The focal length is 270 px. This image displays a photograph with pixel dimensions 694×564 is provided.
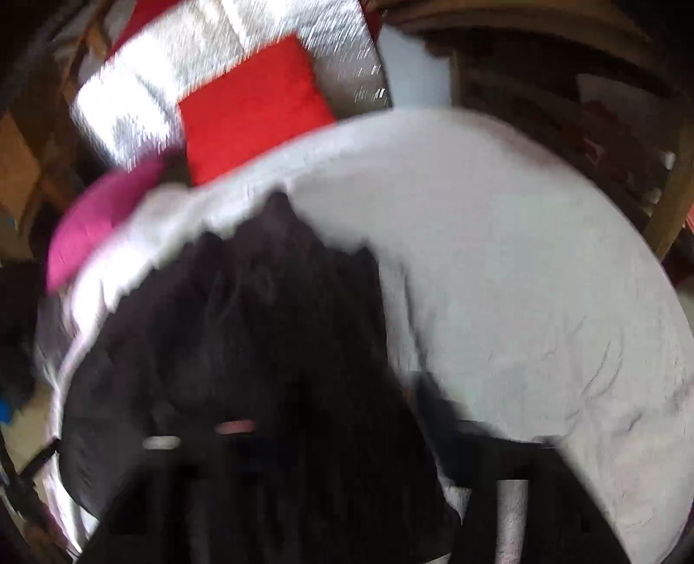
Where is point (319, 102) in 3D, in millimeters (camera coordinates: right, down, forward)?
(-71, -449, 465)

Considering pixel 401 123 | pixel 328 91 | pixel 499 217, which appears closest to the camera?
pixel 499 217

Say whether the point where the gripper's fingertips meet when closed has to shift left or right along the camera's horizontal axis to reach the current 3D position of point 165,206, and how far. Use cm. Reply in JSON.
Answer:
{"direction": "left", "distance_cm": 40.1}

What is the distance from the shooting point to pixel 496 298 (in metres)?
0.169

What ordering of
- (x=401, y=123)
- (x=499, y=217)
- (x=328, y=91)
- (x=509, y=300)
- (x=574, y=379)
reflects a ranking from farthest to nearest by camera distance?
(x=328, y=91) > (x=401, y=123) > (x=499, y=217) > (x=509, y=300) > (x=574, y=379)

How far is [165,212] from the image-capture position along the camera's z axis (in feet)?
1.419

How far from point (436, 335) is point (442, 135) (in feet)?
1.021

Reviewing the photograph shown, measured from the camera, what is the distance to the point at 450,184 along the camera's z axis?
252mm

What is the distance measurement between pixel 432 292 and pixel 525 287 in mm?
72

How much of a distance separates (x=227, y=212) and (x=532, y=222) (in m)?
0.374

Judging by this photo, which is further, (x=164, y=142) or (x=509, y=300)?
(x=164, y=142)

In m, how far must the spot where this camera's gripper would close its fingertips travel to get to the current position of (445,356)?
0.065

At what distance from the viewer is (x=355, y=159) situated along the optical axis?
328 millimetres

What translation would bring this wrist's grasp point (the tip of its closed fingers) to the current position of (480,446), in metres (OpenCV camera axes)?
(0.035, 0.002, -0.070)

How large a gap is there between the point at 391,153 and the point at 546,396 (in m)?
0.330

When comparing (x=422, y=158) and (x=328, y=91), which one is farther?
(x=328, y=91)

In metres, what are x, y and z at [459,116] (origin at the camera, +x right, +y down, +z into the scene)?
(0.182, -0.316, 0.339)

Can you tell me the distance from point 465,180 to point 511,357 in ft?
0.659

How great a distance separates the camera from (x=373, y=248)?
228 millimetres

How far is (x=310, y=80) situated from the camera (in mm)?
449

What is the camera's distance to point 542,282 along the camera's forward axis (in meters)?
0.162

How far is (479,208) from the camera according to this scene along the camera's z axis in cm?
22.1

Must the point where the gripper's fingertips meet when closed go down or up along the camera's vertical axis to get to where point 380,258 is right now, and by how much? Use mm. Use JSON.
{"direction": "up", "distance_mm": 75}

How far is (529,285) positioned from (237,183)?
1.459ft

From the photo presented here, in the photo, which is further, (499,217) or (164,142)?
(164,142)

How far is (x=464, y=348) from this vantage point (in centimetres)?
15.7

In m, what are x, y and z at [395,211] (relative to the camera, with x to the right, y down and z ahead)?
(0.044, -0.091, 0.248)
